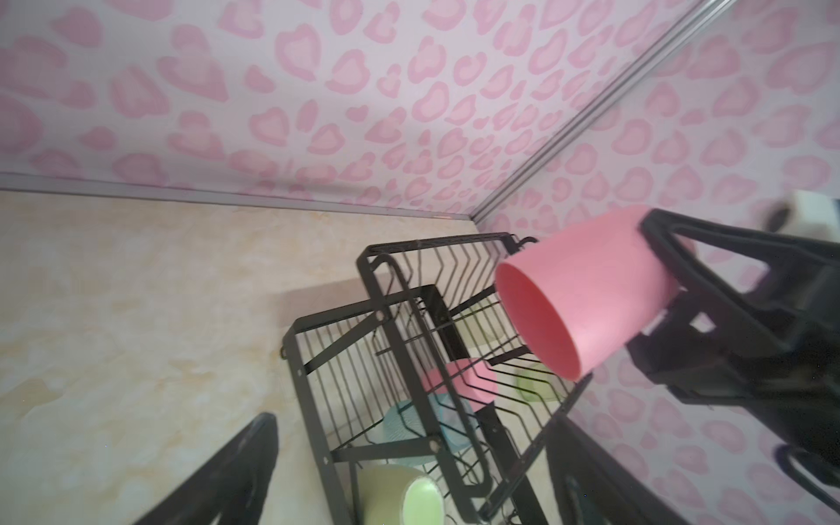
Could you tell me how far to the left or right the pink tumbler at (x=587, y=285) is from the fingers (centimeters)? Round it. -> Approximately 10 cm right.
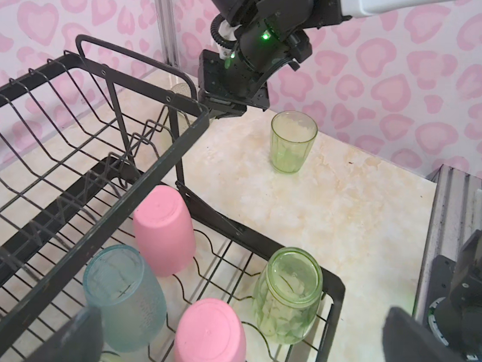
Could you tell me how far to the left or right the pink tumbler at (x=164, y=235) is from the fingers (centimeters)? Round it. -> Approximately 9 cm left.
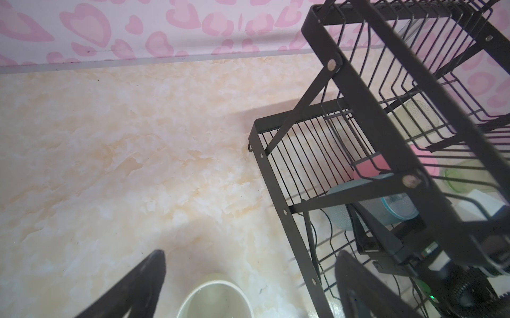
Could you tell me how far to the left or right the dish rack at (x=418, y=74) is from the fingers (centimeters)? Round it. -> Approximately 10 cm right.
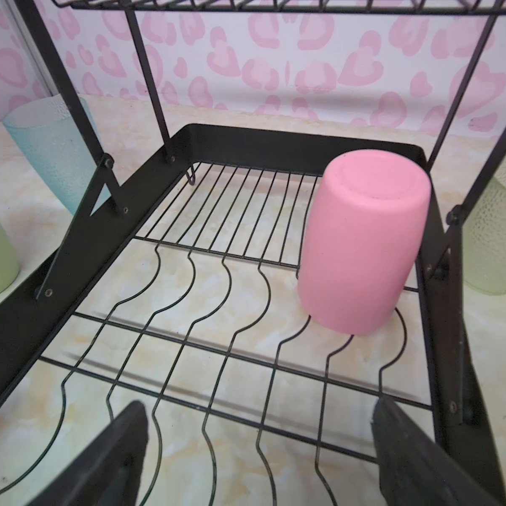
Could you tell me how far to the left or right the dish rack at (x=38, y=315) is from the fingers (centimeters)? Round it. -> Approximately 16 cm left.
